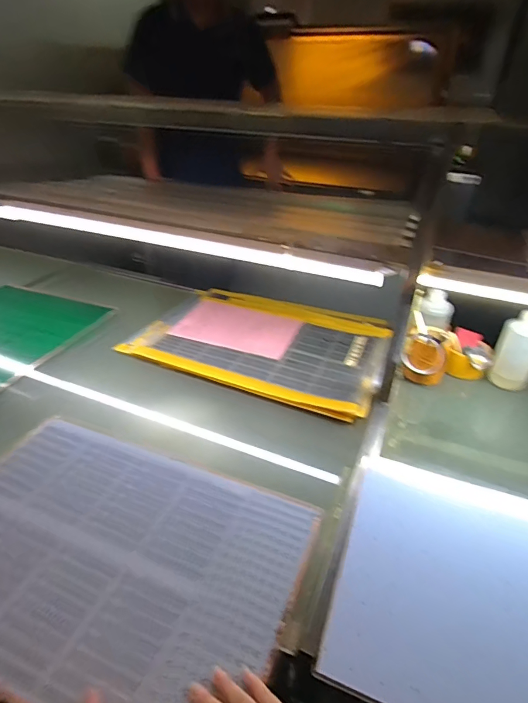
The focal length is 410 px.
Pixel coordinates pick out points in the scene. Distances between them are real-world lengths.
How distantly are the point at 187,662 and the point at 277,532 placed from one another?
0.631 ft

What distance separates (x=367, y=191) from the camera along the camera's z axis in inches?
62.62

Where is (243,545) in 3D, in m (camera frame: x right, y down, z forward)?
(-0.028, 0.270, 0.567)

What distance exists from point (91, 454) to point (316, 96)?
6.583 ft

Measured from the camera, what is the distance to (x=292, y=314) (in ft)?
3.769

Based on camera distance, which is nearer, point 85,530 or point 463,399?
point 85,530

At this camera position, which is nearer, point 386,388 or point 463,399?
point 386,388

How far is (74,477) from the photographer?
65.7cm

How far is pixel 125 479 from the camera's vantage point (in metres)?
0.655

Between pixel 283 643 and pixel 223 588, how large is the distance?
3.73 inches

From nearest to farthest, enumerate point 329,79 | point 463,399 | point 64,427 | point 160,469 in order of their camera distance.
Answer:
point 160,469 → point 64,427 → point 463,399 → point 329,79

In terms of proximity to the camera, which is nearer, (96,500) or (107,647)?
(107,647)

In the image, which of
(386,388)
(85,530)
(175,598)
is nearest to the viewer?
(175,598)

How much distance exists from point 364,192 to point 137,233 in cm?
91.8

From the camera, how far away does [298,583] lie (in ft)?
1.737

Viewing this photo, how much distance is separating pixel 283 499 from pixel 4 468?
45.6 cm

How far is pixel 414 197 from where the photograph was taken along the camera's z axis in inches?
56.67

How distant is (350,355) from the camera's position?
0.973 m

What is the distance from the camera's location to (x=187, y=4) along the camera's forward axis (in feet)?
4.353

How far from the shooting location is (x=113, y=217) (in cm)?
123.5

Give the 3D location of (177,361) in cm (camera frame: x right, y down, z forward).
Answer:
(-19.3, 2.1, 90.6)

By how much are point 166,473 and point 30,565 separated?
0.211 metres

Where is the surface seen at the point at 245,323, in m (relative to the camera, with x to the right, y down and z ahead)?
(-0.048, -0.072, 1.056)
